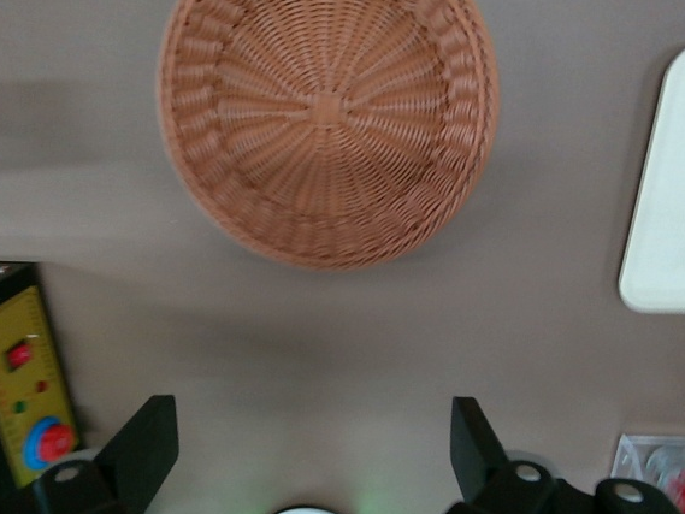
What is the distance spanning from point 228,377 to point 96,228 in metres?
0.23

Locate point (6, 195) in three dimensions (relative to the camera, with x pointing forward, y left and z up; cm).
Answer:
(50.9, 36.3, 6.7)

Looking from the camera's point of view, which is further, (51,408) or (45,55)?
(51,408)

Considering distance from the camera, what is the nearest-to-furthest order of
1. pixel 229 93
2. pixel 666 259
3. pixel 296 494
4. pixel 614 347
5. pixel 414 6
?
1. pixel 414 6
2. pixel 229 93
3. pixel 666 259
4. pixel 614 347
5. pixel 296 494

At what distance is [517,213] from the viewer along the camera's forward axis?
47.3 cm

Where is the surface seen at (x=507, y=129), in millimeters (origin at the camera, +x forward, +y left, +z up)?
(443, -158, 123)

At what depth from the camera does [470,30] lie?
1.199ft

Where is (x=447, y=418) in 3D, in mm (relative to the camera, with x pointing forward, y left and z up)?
(576, -130, -200)

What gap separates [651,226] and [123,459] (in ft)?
1.69

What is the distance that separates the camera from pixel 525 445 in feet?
1.91

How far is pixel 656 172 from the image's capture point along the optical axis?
44.6cm

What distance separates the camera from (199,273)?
0.53 meters

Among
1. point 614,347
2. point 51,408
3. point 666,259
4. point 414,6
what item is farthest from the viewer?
point 51,408

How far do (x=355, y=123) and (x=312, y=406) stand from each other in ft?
1.14

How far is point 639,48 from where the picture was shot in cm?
40.8

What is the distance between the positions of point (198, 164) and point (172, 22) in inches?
4.69

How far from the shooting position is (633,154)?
1.452 ft

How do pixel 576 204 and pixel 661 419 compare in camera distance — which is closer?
pixel 576 204

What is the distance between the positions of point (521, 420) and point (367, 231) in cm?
31.6

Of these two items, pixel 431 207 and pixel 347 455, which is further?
pixel 347 455

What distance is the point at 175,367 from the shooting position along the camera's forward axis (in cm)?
57.8

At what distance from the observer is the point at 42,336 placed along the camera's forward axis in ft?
1.78

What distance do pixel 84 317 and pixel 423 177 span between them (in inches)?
16.82
